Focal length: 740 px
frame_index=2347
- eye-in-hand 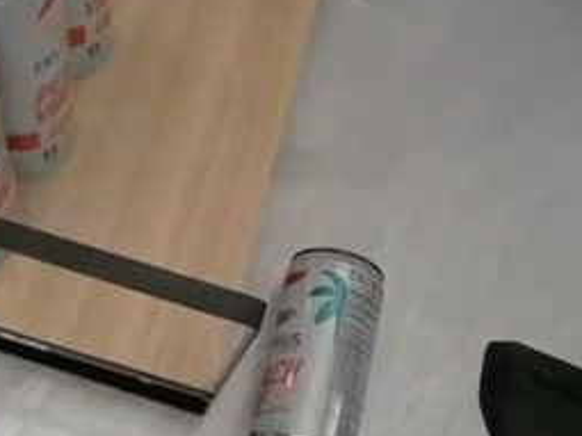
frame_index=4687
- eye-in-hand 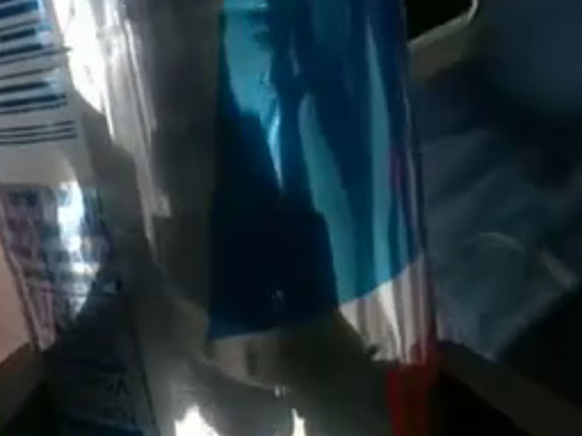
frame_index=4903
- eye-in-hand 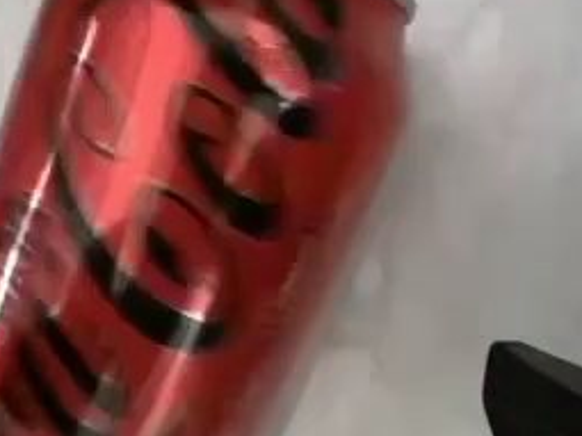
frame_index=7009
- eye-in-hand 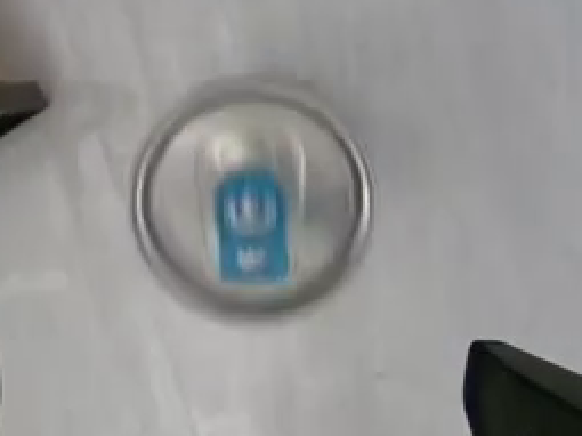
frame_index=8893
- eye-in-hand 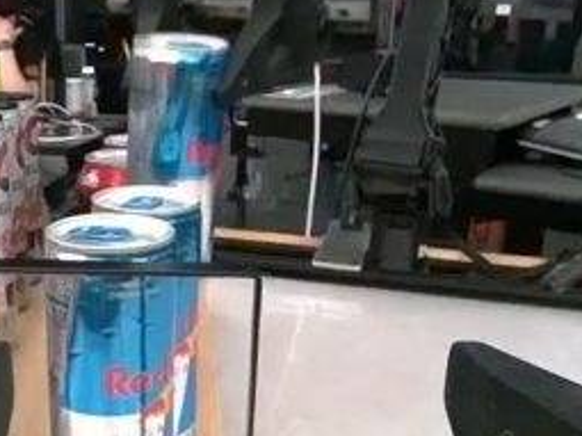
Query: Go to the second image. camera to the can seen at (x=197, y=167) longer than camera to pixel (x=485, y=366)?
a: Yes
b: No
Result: b
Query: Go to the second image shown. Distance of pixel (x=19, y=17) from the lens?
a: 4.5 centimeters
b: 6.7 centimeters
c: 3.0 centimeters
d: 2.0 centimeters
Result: b
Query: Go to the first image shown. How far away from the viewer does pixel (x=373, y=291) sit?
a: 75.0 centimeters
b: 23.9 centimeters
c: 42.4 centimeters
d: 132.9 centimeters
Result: c
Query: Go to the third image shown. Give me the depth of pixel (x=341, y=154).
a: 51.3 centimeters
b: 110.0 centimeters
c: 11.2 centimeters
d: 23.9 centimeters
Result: c
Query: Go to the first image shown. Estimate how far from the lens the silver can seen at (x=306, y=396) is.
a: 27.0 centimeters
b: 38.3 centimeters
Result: b
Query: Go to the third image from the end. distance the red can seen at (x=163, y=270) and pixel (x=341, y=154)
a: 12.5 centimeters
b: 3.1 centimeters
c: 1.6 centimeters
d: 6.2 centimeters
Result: b
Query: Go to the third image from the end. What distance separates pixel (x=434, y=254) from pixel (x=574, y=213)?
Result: 2.7 centimeters
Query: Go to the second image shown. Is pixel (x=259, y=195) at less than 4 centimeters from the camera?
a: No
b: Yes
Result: a
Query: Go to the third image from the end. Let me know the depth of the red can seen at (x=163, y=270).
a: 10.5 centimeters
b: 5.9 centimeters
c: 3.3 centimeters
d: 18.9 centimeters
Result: a
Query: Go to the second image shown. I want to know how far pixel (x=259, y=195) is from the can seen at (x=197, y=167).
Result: 0.6 centimeters
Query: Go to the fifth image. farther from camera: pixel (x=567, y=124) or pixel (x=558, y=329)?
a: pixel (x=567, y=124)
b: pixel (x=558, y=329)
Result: a
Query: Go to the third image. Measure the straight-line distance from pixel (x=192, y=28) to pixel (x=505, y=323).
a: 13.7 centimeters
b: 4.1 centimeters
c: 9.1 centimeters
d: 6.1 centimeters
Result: c
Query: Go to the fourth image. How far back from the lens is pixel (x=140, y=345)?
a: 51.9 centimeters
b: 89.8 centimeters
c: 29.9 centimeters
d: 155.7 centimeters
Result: c
